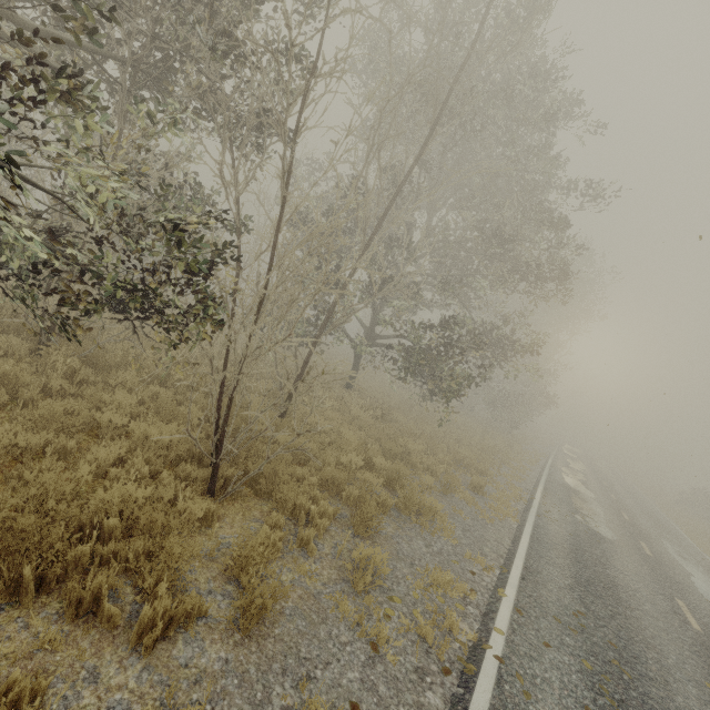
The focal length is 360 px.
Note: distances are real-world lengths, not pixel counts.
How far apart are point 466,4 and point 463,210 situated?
6656 millimetres

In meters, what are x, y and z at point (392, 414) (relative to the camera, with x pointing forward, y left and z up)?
(15.00, -1.57, -2.51)

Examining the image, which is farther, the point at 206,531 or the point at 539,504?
the point at 539,504

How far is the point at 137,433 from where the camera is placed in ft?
18.1

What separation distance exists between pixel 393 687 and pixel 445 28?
1752cm

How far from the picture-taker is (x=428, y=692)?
3834mm

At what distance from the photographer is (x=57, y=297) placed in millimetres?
11164

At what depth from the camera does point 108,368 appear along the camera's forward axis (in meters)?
8.06

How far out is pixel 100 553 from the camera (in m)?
3.68

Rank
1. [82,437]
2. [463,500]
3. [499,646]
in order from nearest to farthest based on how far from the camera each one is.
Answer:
1. [499,646]
2. [82,437]
3. [463,500]

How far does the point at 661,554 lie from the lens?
12.9 metres

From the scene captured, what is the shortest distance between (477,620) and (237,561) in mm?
3726

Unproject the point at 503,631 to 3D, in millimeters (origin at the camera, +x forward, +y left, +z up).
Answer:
(5074, -2117, -3956)

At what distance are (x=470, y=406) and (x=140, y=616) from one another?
29.9 meters

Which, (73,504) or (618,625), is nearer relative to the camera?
(73,504)

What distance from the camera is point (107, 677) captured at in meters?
2.78

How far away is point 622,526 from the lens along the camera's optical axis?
1453 centimetres

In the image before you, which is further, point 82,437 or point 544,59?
point 544,59

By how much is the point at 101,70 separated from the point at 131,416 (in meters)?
6.31

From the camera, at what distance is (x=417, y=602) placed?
5.16m

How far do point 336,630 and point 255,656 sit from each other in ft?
3.43

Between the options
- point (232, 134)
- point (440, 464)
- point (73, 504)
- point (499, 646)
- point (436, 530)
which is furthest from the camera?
point (440, 464)

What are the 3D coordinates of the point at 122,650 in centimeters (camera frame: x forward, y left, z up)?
(300, 197, -250)
